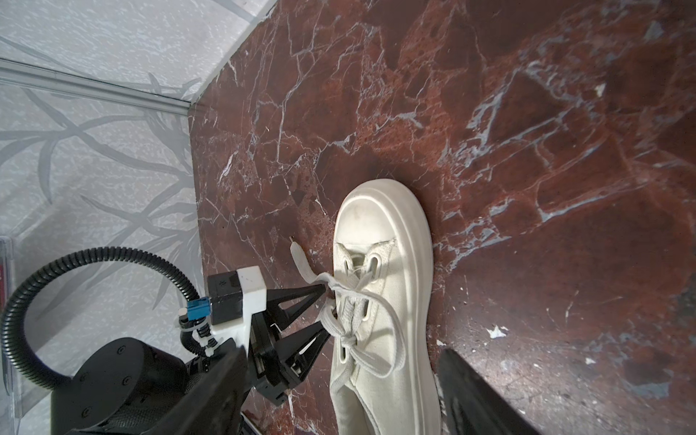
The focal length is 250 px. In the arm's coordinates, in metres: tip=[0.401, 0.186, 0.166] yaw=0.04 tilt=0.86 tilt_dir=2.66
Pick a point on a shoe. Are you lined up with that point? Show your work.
Shoe: at (371, 360)
Spot straight below the gripper: (469, 272)
Offset right in the picture ≈ -0.044 m
Offset up in the picture ≈ -0.057 m
Picture right, in the arm's axes = (cos(yaw), sin(yaw)) = (cos(0.04), sin(0.04)) = (0.999, 0.040)
Picture up, in the arm's axes = (-sin(yaw), cos(yaw)) = (-0.040, 0.999)
Move = offset right * picture right + offset up * picture up = -0.044 * (0.999, 0.040) + (-0.057) * (-0.040, 0.999) = (-0.042, -0.059) m
New position = tip + move = (0.401, 0.186) + (-0.042, -0.059) = (0.359, 0.127) m
Distance to move = sqrt((-0.042)^2 + (-0.059)^2) = 0.072 m
Lined up (within 0.02 m)? 0.072 >= 0.02, so no
